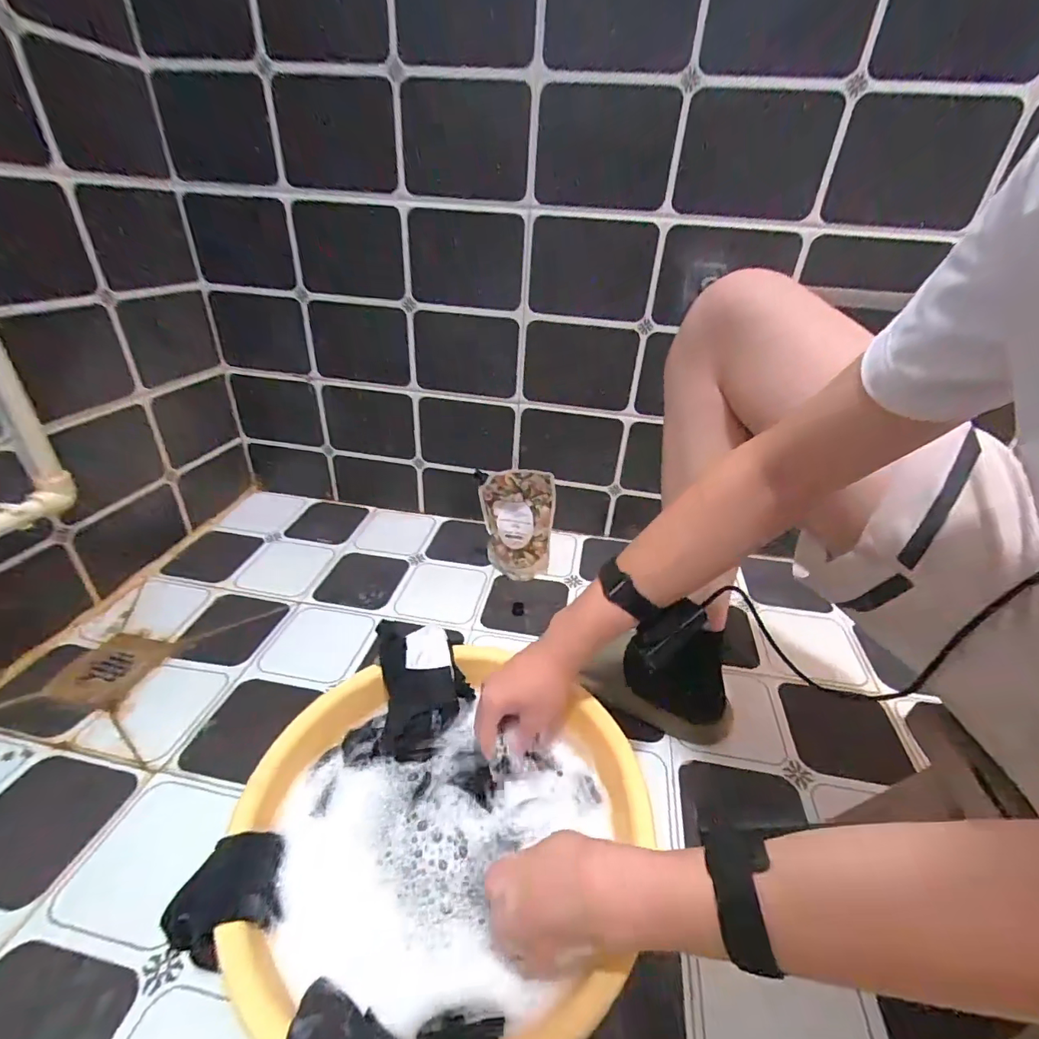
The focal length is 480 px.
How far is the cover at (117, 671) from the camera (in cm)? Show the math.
Endpoints: (40, 693), (177, 647)
Actual span ~ 20.9 cm
Apparent span = sqrt((177 - 40)**2 + (693 - 647)**2) = 145 px
Depth = focal length * actual span / apparent span = 480 * 20.9 / 145 = 69.2 cm
